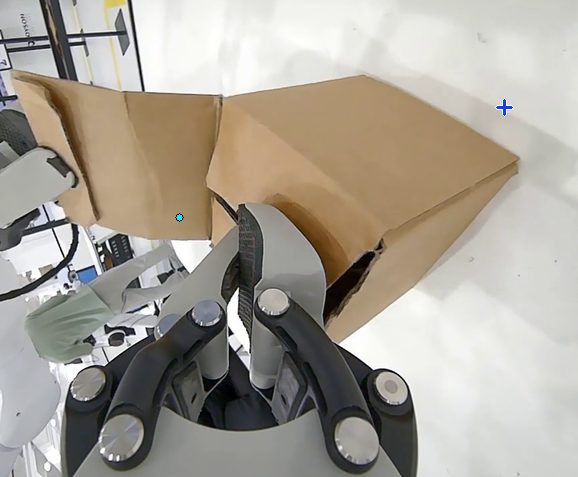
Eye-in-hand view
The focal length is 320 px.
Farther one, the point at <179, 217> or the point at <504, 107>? the point at <179, 217>
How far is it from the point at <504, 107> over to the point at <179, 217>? roughly 5.6 inches
